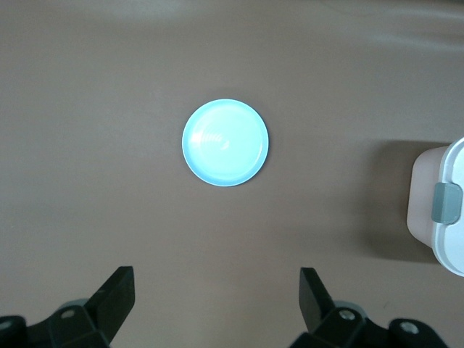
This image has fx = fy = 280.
From the image, the width of the light blue plate is estimated at 18.5 centimeters.
